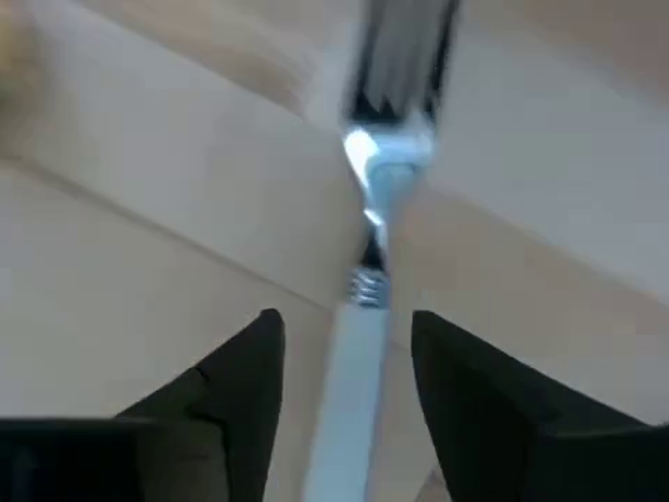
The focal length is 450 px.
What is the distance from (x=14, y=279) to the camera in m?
0.128

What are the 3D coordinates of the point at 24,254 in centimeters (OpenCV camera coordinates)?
(-9.1, 0.1, 12.7)

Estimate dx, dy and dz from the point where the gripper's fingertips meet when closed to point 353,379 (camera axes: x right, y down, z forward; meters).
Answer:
(0.001, 0.018, 0.022)

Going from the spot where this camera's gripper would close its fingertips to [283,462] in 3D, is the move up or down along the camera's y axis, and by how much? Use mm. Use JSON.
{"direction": "down", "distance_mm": 44}

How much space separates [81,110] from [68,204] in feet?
0.087

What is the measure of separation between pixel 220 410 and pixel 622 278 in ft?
0.384

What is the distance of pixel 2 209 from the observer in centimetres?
12.5

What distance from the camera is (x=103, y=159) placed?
0.124 meters

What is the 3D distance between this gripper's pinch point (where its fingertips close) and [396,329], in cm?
2.4

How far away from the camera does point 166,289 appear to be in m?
0.128

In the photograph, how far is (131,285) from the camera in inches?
5.04

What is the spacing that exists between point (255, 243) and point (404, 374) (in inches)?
2.23

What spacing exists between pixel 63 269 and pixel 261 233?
59mm

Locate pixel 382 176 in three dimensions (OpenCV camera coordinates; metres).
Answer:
(0.013, -0.020, 0.125)

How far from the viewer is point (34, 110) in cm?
12.2

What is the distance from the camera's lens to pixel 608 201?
0.414 ft

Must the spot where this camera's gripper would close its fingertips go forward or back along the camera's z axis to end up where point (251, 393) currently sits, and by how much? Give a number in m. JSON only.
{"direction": "back", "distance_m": 0.039}

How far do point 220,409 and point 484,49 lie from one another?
4.36 inches

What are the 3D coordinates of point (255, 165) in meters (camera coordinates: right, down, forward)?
(-0.022, -0.024, 0.125)

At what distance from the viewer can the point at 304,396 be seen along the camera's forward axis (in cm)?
13.2

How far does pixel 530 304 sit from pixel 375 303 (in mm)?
43

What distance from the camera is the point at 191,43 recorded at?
121mm
